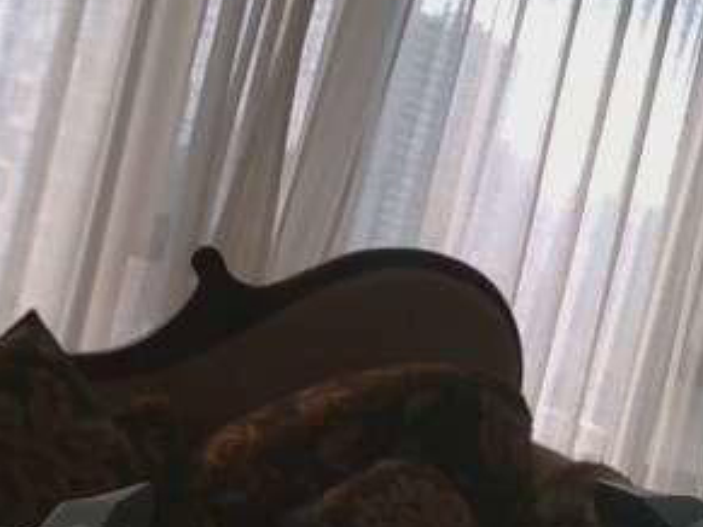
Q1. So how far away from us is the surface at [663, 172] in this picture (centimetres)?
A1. 311 cm

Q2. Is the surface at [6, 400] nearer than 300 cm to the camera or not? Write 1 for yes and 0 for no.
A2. 1

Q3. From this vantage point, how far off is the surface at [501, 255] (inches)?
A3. 113 in

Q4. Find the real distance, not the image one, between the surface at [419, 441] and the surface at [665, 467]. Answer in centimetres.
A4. 181 cm

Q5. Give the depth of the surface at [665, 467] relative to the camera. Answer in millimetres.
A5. 3252 mm

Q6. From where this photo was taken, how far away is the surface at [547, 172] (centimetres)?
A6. 292 cm

